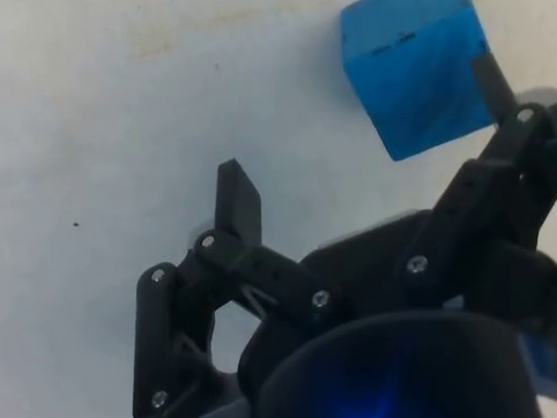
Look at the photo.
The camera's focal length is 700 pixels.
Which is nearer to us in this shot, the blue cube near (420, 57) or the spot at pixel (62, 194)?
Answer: the blue cube near (420, 57)
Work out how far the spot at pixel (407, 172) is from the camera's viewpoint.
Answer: 34.4 cm
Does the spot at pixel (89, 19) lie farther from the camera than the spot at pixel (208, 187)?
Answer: no
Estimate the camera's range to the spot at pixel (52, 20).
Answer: 31.1 cm
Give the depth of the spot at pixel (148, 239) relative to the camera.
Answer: 38.2 cm
